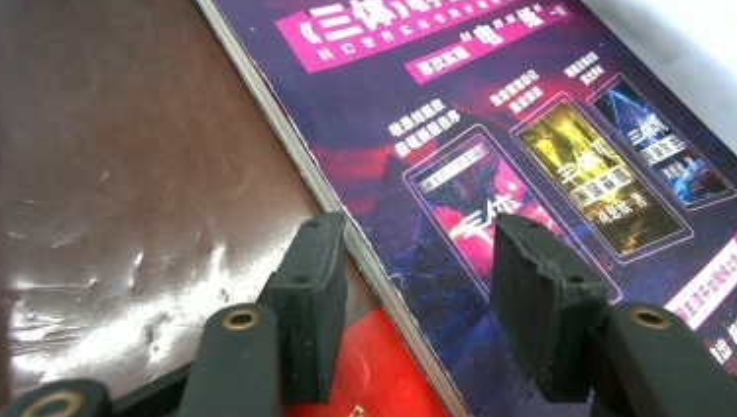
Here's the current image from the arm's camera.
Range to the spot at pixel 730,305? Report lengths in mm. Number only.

131

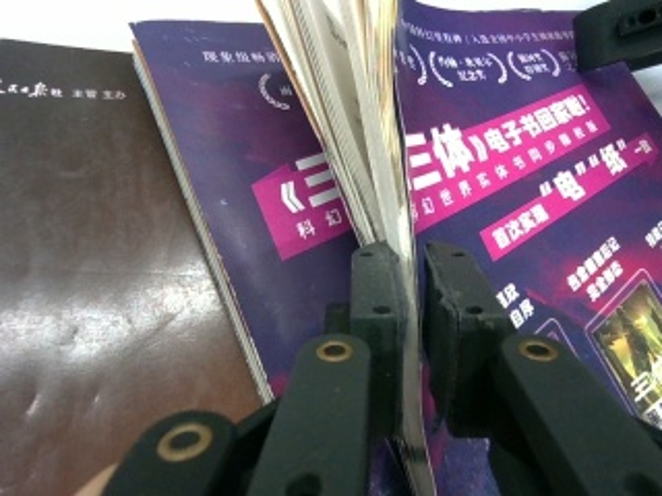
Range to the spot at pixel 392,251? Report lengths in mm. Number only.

100

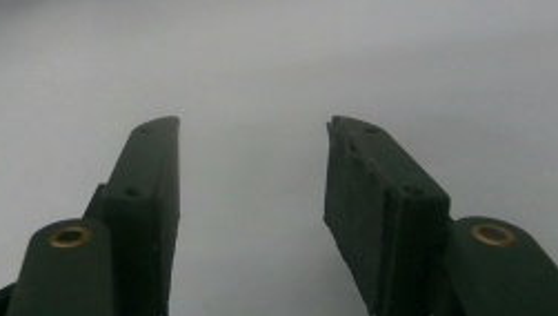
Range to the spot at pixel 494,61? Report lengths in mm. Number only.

143

